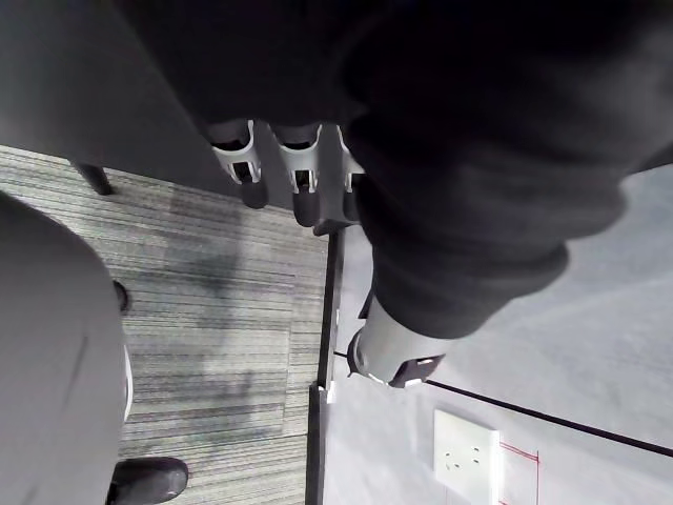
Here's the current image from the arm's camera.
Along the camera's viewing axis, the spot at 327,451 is 715 mm out.
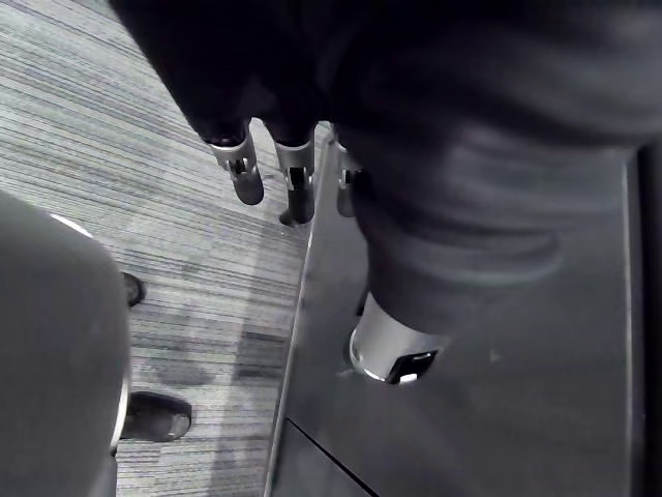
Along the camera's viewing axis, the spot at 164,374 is 536 mm out.
